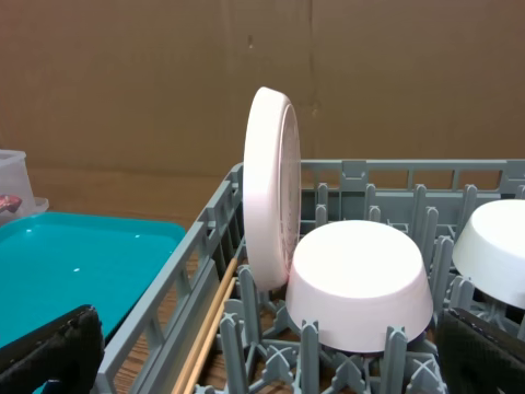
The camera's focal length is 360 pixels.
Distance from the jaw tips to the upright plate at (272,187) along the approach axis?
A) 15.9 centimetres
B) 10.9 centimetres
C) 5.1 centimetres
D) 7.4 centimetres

A)

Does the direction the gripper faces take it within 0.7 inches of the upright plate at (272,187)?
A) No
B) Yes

A)

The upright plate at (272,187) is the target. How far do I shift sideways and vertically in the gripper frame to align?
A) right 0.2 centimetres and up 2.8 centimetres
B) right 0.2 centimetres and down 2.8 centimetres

B)

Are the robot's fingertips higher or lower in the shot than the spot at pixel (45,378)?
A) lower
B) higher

B)

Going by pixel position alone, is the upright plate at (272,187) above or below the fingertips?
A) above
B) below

A)

